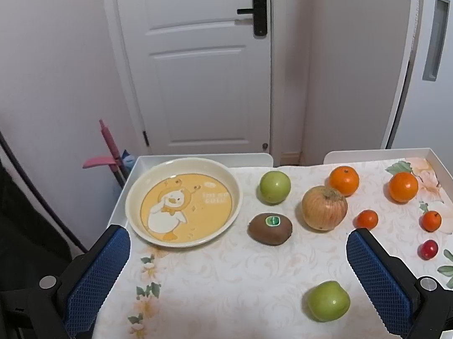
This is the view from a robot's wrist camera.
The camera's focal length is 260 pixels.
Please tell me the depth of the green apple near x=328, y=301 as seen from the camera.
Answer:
About 25.1 centimetres.
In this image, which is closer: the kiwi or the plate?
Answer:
The kiwi.
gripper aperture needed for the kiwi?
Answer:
About 6.5 centimetres.
